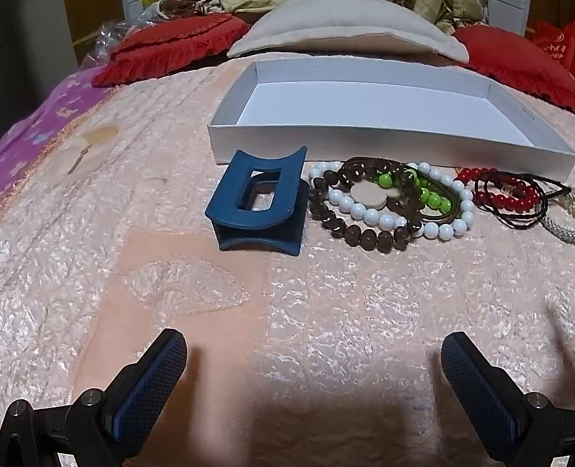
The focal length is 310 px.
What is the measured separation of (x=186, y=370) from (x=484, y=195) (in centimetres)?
21.3

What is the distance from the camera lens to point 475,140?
19.4 centimetres

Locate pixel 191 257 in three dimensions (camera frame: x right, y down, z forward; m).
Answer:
(-0.055, 0.013, 0.170)

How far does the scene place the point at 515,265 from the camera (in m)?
0.146

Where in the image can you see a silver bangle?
(571, 220)

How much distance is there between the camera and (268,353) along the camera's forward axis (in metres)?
0.127

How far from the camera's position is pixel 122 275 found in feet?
0.533

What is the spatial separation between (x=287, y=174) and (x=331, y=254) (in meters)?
0.052

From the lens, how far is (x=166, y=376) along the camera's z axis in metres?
0.091

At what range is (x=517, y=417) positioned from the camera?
50 millimetres

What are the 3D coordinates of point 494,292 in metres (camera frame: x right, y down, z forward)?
(0.112, 0.031, 0.136)

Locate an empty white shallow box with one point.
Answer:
[381, 145]

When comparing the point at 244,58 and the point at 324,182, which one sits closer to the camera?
the point at 324,182

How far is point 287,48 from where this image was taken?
47.5cm

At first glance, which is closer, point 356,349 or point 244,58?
point 356,349

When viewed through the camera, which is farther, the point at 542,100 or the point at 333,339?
the point at 542,100

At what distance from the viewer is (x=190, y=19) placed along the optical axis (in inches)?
20.11

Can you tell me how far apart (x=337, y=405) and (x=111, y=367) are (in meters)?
0.108

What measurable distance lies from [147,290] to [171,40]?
0.514 metres
